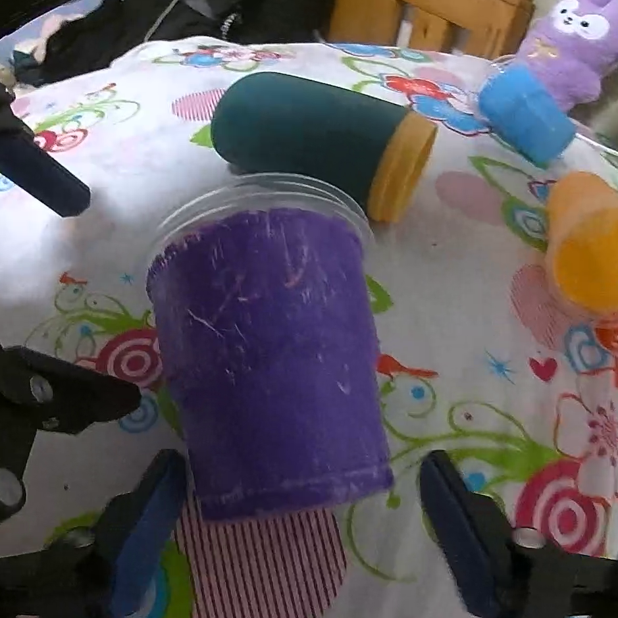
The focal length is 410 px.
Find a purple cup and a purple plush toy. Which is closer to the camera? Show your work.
Purple cup: pixel (256, 274), depth: about 8.9 cm
Purple plush toy: pixel (581, 60), depth: about 30.1 cm
Compare the depths: 8.9 < 30.1
Answer: purple cup
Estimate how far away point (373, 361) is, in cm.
10.1
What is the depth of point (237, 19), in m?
0.701
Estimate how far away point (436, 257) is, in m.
0.194
